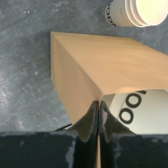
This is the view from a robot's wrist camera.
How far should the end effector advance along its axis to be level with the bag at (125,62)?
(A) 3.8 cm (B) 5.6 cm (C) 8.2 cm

(C)

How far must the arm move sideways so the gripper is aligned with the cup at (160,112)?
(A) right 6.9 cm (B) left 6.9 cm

(A)

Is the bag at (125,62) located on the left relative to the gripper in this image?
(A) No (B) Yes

(A)

